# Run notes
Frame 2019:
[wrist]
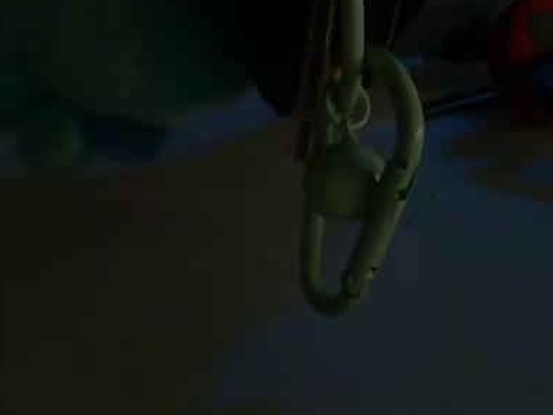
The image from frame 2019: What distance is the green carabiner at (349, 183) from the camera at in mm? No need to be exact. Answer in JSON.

{"answer_mm": 79}

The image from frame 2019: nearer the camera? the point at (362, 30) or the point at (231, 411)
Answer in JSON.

{"answer": "point at (362, 30)"}

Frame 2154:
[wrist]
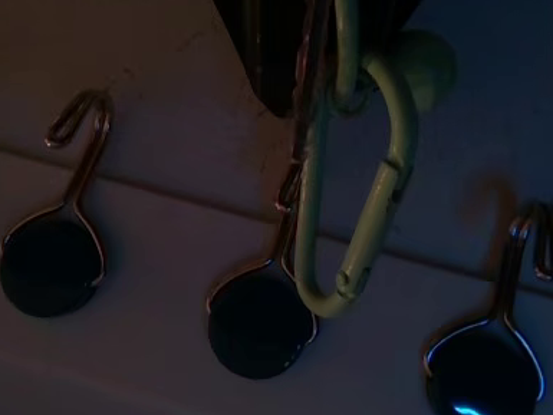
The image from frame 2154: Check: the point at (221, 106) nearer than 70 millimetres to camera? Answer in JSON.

{"answer": false}

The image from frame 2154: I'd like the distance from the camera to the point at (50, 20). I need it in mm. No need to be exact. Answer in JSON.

{"answer_mm": 126}

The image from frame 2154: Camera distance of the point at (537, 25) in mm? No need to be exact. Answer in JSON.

{"answer_mm": 117}

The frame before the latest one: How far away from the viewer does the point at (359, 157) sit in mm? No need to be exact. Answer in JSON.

{"answer_mm": 80}

